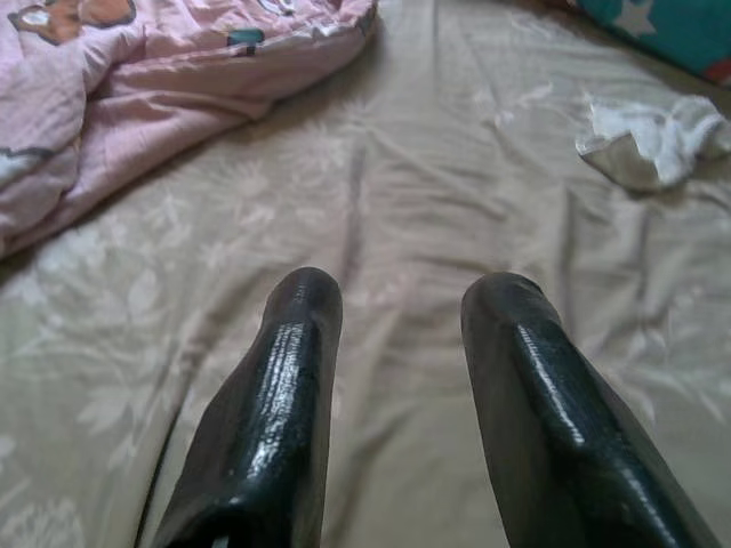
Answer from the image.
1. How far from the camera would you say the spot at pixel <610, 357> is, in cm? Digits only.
39.3
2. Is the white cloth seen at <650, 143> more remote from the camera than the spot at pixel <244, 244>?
Yes.
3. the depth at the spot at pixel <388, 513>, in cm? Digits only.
31.4
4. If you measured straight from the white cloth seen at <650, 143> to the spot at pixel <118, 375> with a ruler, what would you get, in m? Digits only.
0.619
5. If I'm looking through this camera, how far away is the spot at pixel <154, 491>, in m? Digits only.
0.317
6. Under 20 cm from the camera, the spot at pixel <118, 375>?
No.
